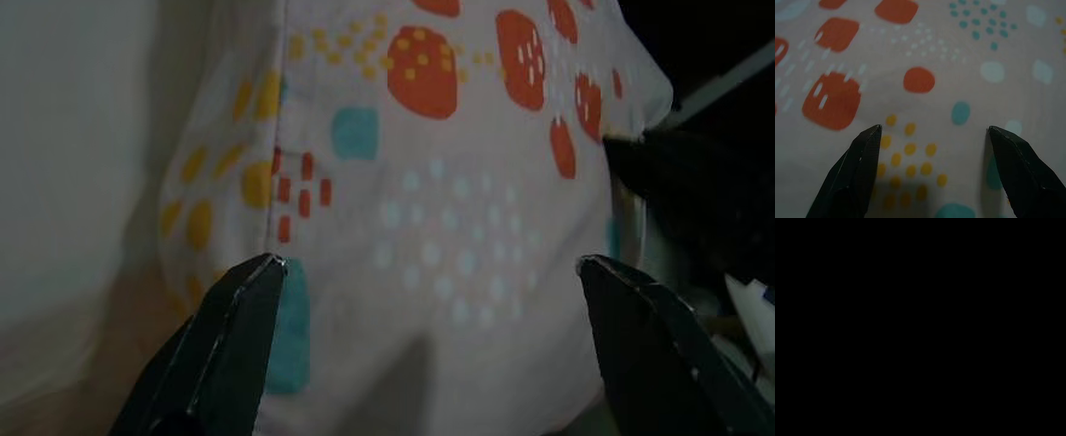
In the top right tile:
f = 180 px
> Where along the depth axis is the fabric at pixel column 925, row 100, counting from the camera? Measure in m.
I'd say 0.118 m.
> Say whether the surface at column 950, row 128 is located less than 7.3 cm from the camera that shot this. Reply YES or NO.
NO.
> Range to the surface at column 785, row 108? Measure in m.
About 0.112 m.
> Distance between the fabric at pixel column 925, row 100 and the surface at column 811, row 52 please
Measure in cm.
Straight line: 8.3 cm.
